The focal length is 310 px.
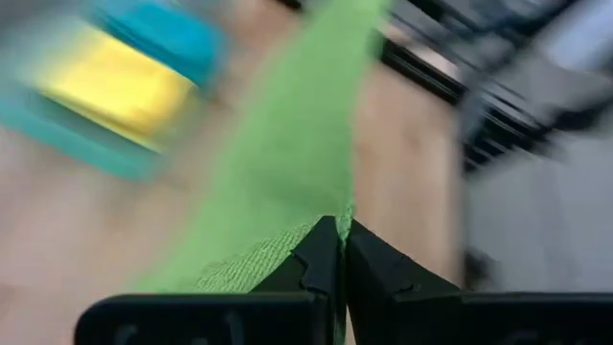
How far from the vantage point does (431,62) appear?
2.500ft

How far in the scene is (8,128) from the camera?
0.343 meters

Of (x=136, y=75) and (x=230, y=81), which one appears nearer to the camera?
(x=136, y=75)

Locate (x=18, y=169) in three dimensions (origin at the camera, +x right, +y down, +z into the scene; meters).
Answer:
(-0.312, -0.007, 0.330)

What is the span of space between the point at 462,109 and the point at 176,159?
2.101ft

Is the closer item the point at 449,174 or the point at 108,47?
the point at 108,47

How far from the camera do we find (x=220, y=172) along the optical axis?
0.420 meters

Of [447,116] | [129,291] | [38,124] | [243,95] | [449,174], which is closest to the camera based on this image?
[129,291]

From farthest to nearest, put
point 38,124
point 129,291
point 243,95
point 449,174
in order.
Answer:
point 449,174, point 243,95, point 38,124, point 129,291

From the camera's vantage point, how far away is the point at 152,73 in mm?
407

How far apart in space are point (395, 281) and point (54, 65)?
51.0 centimetres

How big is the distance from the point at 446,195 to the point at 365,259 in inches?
21.99

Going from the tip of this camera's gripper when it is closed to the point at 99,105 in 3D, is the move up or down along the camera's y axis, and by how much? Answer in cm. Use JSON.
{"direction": "up", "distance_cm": 10.1}

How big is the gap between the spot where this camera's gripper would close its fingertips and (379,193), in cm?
41.8

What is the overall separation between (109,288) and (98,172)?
136 mm

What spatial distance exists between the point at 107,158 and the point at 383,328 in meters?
0.406

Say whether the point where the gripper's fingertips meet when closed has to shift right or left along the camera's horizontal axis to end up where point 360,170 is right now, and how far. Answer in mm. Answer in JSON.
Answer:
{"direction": "right", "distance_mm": 76}

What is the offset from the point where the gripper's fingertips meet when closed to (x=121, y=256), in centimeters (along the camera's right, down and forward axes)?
(-21.1, 6.7, 21.9)

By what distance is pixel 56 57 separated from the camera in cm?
40.3

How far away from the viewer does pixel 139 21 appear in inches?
16.14

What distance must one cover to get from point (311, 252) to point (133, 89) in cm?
40.4

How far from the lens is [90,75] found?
14.71 inches

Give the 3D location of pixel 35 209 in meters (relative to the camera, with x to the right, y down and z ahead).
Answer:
(-0.284, 0.035, 0.319)

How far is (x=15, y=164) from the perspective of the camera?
0.331 m

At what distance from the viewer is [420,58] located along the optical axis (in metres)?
0.737

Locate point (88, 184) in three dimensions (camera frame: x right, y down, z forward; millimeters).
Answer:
(-251, 10, 349)
